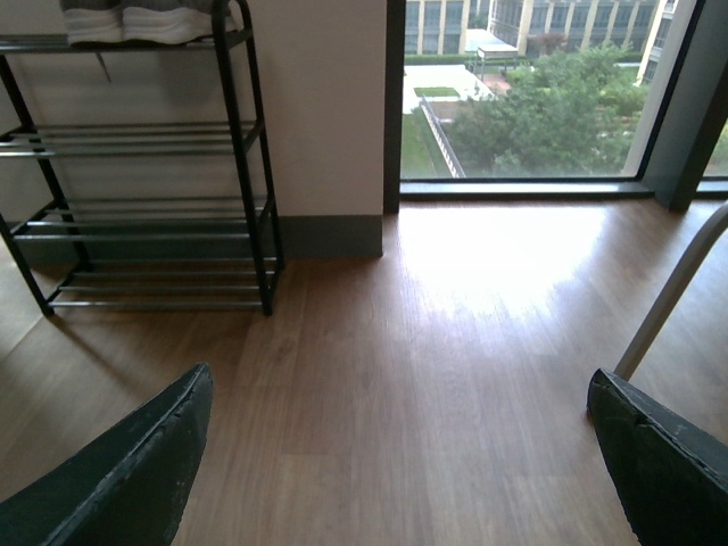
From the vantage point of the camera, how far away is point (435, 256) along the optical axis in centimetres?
112.1

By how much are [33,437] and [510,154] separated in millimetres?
1339

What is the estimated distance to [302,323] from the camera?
35.81 inches

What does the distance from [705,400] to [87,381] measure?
105.0 centimetres

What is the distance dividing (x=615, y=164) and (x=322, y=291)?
1.019 m

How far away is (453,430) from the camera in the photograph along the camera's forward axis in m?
0.695

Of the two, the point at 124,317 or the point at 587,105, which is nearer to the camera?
the point at 124,317

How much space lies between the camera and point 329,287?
101.9 centimetres

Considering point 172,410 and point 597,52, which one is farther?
point 597,52

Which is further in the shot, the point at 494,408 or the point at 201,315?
the point at 201,315

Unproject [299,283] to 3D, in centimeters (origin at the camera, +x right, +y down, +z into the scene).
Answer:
(-14.7, 1.2, 103.4)

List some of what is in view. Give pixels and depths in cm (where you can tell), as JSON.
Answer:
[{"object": "large window", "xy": [523, 92]}, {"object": "slanted metal tube", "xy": [671, 290], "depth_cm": 56.3}, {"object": "rack", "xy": [149, 171]}, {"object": "shoes", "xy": [138, 21], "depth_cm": 61.3}]

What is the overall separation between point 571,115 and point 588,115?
48 millimetres

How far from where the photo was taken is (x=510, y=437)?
68.4 cm

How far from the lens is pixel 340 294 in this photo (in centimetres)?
99.6

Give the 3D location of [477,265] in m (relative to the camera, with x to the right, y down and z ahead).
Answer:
(0.269, -0.031, 1.081)

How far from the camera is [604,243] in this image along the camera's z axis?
116.5 centimetres

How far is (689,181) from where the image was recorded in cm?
126.7
